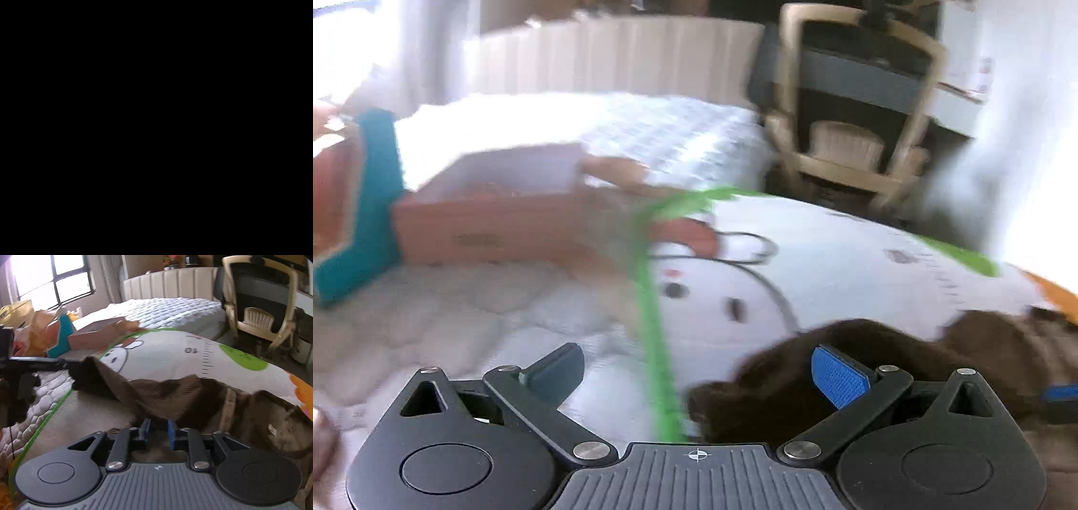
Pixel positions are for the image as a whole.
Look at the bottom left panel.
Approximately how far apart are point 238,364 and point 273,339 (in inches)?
26.18

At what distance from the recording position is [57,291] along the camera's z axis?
5.700 ft

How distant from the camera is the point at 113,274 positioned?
2.026m

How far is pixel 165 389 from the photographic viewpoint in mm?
218

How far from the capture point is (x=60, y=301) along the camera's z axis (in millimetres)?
1879

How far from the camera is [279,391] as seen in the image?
0.205m

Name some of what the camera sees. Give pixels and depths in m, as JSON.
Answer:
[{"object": "cream chair", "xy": [258, 303], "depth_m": 0.634}, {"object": "white cartoon play mat", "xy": [166, 353], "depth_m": 0.345}, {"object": "brown ribbed garment", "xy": [185, 396], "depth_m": 0.203}, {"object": "bed", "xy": [166, 312], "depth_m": 0.775}, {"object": "open cardboard box", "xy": [94, 337], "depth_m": 0.462}]

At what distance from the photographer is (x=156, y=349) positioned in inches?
14.43

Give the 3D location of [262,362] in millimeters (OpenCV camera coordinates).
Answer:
(238, -60, 272)

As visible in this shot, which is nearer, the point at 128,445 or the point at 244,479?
the point at 244,479

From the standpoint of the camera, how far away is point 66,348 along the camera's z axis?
1.800ft

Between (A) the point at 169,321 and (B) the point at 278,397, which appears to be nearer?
(B) the point at 278,397

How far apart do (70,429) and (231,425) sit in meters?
0.258

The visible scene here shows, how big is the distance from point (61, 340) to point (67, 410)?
441 millimetres

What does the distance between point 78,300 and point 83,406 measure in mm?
2709

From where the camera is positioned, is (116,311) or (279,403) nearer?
(279,403)

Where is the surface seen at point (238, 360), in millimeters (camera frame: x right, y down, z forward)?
(176, -62, 286)

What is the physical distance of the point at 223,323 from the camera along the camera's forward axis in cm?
80.7
